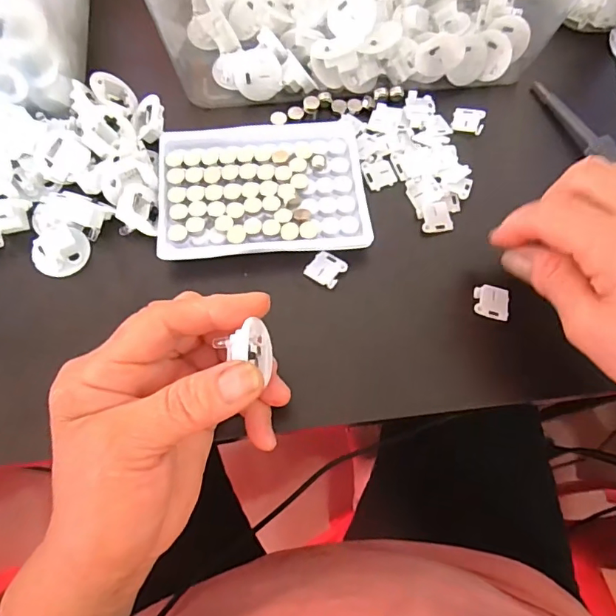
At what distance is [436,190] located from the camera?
320 millimetres

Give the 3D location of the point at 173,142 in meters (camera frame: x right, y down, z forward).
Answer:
(-0.090, -0.111, 0.324)

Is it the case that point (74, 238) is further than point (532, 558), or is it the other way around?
point (532, 558)

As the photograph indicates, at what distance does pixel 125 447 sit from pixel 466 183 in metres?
0.262

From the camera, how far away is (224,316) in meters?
0.218

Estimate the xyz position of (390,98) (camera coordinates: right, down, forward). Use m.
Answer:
(0.060, -0.152, 0.351)

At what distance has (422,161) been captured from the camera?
1.080 feet

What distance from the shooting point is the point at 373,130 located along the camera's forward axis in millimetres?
339

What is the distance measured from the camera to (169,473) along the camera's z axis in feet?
0.683

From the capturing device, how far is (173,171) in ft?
1.016

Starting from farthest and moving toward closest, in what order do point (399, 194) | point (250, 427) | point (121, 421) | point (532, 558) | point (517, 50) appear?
point (532, 558) → point (517, 50) → point (399, 194) → point (250, 427) → point (121, 421)

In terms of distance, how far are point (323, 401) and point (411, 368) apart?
0.057 metres

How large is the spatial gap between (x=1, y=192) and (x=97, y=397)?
182 mm

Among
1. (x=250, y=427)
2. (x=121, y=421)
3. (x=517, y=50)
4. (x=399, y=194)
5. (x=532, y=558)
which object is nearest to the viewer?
(x=121, y=421)

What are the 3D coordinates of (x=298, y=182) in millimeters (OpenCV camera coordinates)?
(-6, -80, 308)

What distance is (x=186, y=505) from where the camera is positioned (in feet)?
0.767

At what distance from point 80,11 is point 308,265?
25.7 centimetres

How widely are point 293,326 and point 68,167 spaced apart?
17.1cm

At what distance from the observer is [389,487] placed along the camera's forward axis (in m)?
0.504

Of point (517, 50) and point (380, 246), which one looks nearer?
point (380, 246)

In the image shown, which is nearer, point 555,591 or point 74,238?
point 74,238

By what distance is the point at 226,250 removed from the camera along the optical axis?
0.953 ft

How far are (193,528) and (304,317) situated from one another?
0.330 meters
